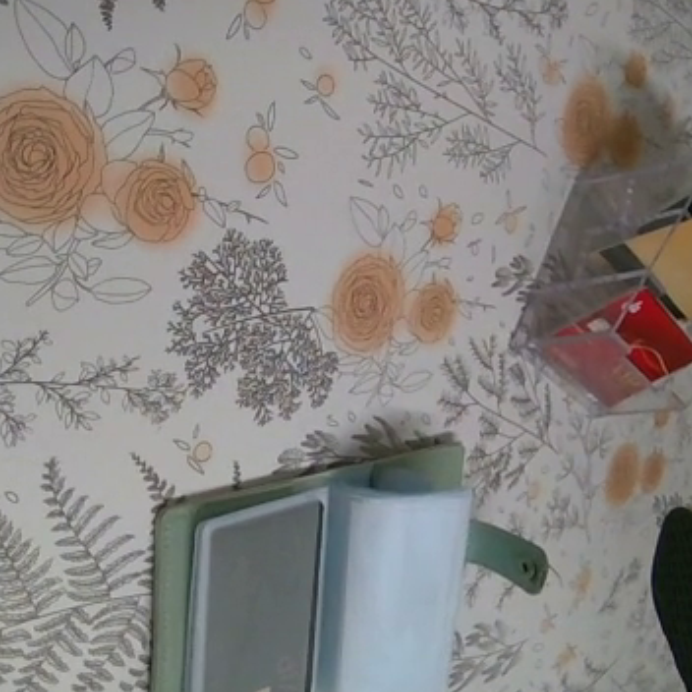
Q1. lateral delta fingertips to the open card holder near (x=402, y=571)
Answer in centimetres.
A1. 5.0 cm to the right

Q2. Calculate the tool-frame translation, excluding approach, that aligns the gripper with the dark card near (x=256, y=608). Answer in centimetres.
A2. 0.6 cm to the left, 16.5 cm down

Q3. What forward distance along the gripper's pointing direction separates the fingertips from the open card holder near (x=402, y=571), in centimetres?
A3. ~14.5 cm

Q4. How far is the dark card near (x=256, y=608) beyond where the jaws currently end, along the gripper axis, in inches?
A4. ~5.1 in

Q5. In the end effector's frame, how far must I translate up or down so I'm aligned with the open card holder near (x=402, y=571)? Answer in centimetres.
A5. 16.2 cm down

